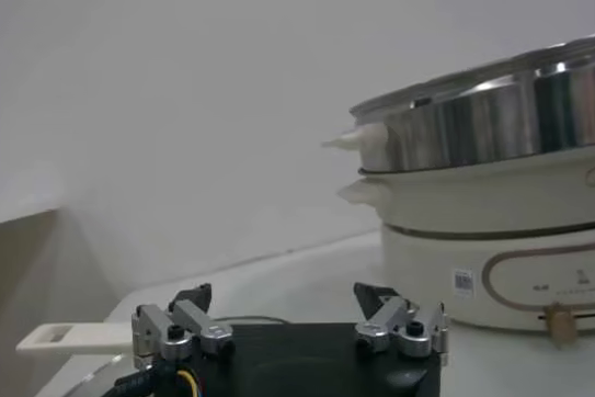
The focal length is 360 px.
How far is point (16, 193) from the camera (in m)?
0.711
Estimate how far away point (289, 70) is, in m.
0.671
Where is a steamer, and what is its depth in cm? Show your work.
Pixel: (503, 121)
Edge pixels: (463, 71), (536, 330)
Apparent span = √((536 - 463)² + (330 - 71)²) = 269 px
Actual span ≈ 21.2 cm
Depth = focal length × actual span / apparent span = 360 × 21.2 / 269 = 28.4 cm
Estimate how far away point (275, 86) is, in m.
0.676
